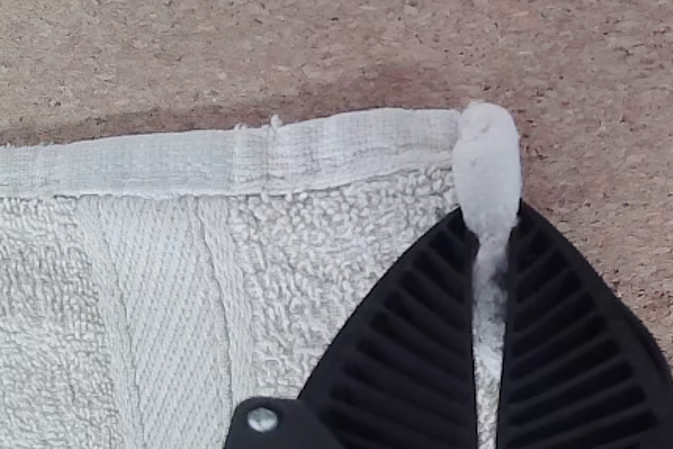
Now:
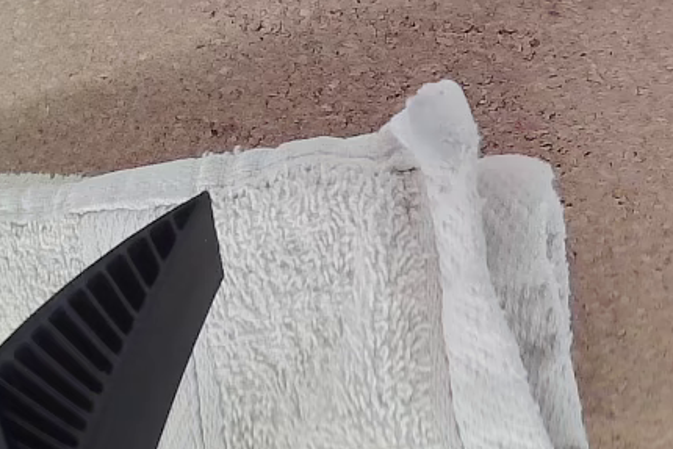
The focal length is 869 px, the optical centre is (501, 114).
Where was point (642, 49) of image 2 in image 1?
out of view
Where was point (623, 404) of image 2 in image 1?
out of view
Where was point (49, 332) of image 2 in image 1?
on the gripper
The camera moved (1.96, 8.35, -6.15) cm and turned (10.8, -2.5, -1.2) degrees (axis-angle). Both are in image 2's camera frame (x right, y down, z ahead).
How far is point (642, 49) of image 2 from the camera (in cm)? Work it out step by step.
Same point in image 1: out of view, so can't triangulate
Depth ≈ 17.6 cm
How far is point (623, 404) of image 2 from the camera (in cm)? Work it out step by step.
Same point in image 1: out of view, so can't triangulate
Depth ≈ 16.6 cm
